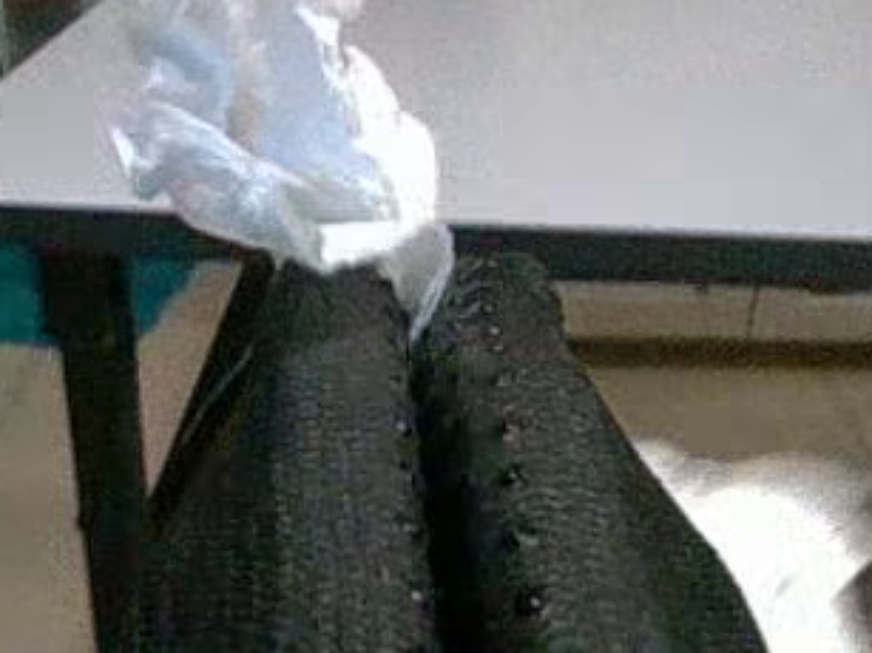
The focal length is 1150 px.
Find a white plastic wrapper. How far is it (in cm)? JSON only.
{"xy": [268, 126], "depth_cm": 8.8}
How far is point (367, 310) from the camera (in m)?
0.08
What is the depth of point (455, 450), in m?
0.07
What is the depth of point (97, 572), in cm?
54.7
